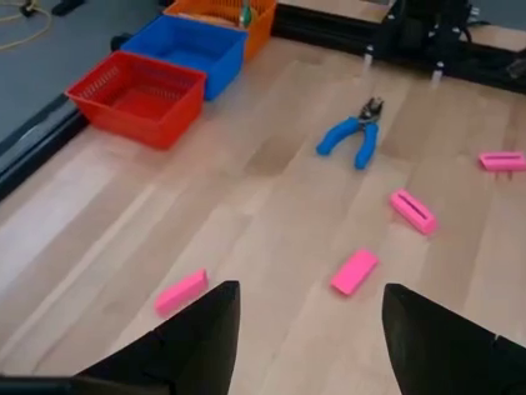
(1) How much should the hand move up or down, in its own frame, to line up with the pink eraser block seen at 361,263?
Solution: Down 12 cm.
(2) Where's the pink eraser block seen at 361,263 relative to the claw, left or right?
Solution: Right.
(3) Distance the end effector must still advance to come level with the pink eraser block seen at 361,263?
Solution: About 28 cm.
